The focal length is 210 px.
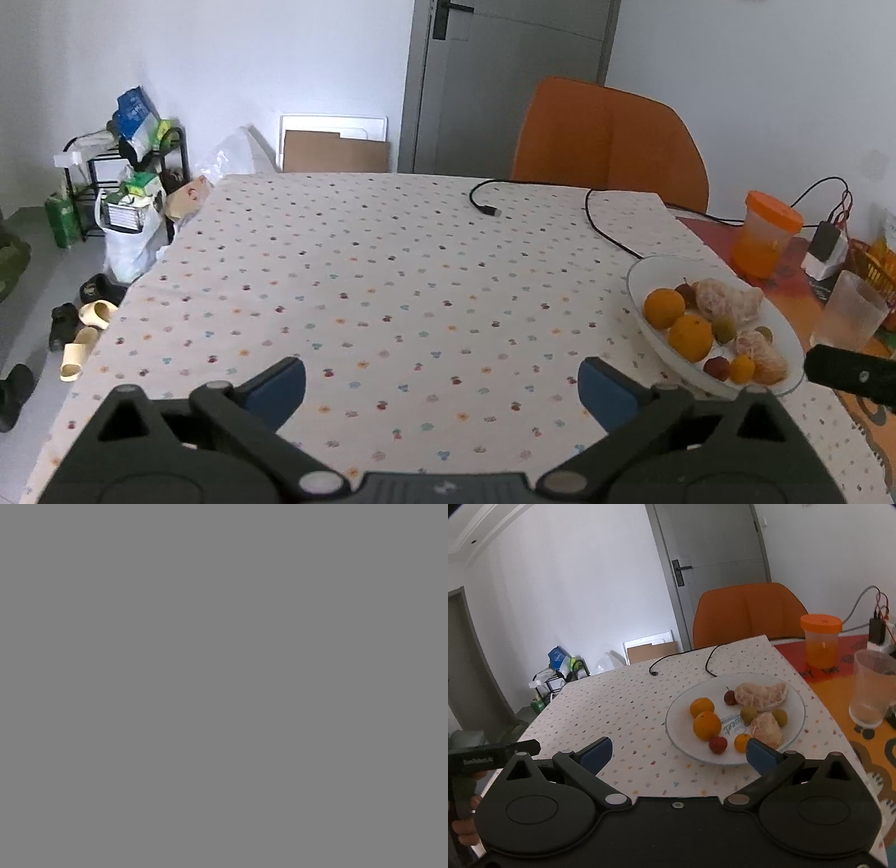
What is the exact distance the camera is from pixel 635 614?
5.703 feet

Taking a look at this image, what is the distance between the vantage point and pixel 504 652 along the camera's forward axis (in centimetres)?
189.7

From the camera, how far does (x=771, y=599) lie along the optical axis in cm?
71.5

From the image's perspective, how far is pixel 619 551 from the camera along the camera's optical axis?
1.444 metres

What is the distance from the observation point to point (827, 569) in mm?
714

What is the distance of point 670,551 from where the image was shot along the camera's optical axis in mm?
1438

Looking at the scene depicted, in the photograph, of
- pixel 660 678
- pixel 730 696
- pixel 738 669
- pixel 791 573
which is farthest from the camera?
pixel 791 573

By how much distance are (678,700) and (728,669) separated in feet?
0.589

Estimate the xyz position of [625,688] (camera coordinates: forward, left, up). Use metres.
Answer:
(0.534, 0.139, 0.003)

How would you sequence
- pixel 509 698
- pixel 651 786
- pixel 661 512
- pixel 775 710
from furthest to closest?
pixel 509 698 > pixel 661 512 > pixel 775 710 > pixel 651 786

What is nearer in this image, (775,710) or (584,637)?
(775,710)

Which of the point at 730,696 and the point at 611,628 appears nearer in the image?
the point at 730,696

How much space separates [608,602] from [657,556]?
59.2cm

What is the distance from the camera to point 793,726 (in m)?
0.243

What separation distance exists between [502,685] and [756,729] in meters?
3.028

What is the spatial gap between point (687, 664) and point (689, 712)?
247 mm

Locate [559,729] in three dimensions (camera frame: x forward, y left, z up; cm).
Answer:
(43.9, 28.5, -9.5)

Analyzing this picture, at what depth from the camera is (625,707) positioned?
0.450m

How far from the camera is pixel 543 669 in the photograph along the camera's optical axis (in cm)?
203.0

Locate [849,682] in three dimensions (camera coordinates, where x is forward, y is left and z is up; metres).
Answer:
(0.328, -0.354, 0.016)

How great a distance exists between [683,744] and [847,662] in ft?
1.457

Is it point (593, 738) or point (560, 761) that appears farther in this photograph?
point (593, 738)

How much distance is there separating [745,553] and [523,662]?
2.580 meters
